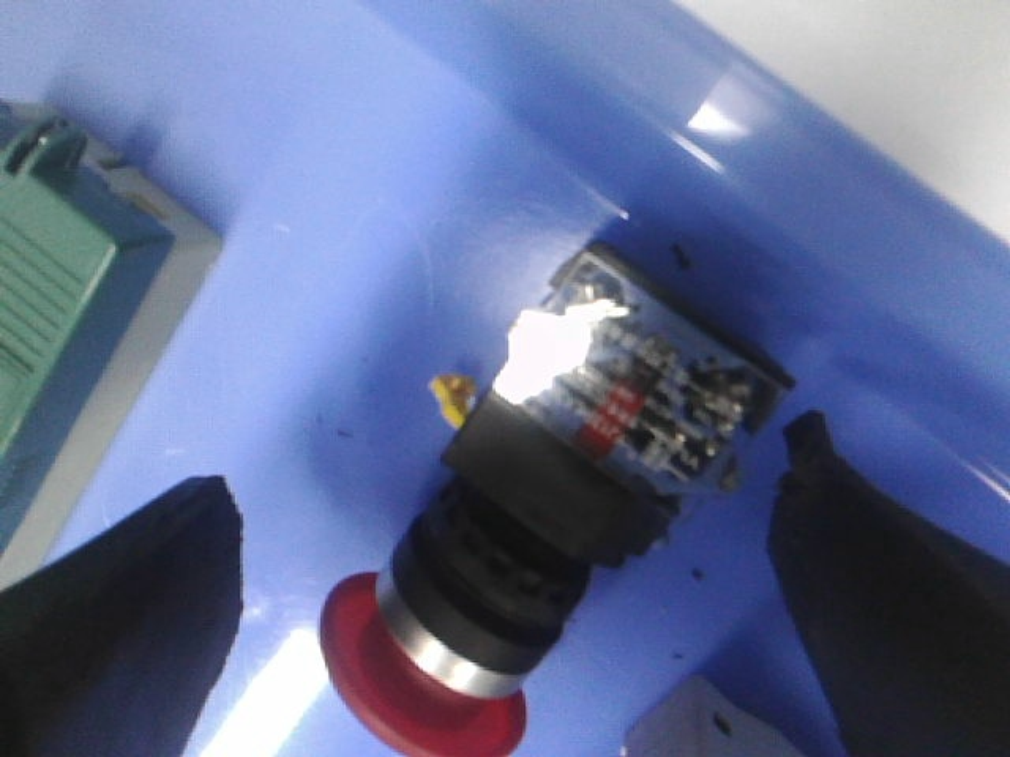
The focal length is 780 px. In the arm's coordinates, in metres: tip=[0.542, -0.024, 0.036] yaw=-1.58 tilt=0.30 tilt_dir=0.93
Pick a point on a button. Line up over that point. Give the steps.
Button: at (553, 505)
Spot straight below the gripper: (503, 568)
Gap right in the picture ~ 0.008 m
Gap up in the picture ~ 0.015 m
Picture right, in the arm's axes = (cos(yaw), sin(yaw)) = (cos(-1.58), sin(-1.58)) = (-0.009, -1.000)
Picture up, in the arm's axes = (-sin(yaw), cos(yaw)) = (1.000, -0.009)
Move = gap right * picture right + gap up * picture up = 0.008 * (-0.009, -1.000) + 0.015 * (1.000, -0.009) = (0.015, -0.008) m
Target = tip + move = (0.542, -0.024) + (0.015, -0.008) = (0.557, -0.032) m
Distance to move = sqrt(0.015**2 + (-0.008)**2) = 0.017 m
Lined up before moving (within 0.02 m)? 0.017 < 0.02, so yes
